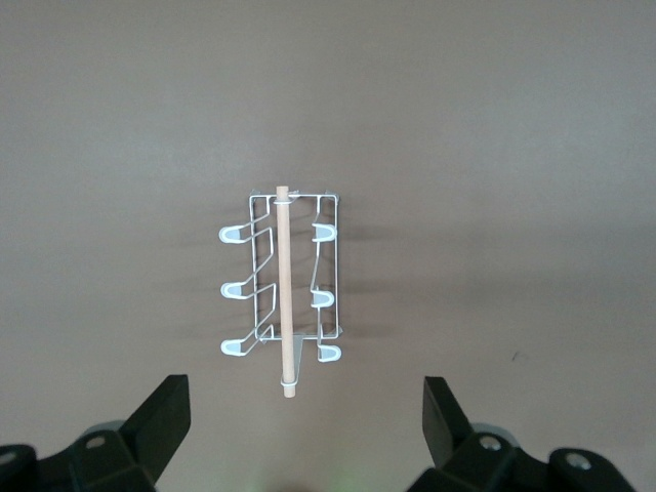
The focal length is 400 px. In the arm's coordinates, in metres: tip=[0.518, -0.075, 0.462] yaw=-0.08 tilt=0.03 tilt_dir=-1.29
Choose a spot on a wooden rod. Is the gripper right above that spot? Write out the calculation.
Wooden rod: at (281, 190)
Spot straight below the gripper: (322, 255)
Error right in the picture: about -0.040 m
Error up in the picture: about 0.097 m
Picture right, in the arm's axes = (cos(yaw), sin(yaw)) = (cos(-0.08), sin(-0.08)) = (0.997, -0.080)
Picture up, in the arm's axes = (-sin(yaw), cos(yaw)) = (0.080, 0.997)
Move = error right * picture right + error up * picture up = -0.040 * (0.997, -0.080) + 0.097 * (0.080, 0.997) = (-0.032, 0.100) m
New position = tip + move = (0.518, -0.075) + (-0.032, 0.100) = (0.486, 0.025) m
Length of the move = sqrt((-0.032)^2 + 0.100^2) = 0.105 m
Lined up (within 0.02 m)? 0.105 >= 0.02, so no
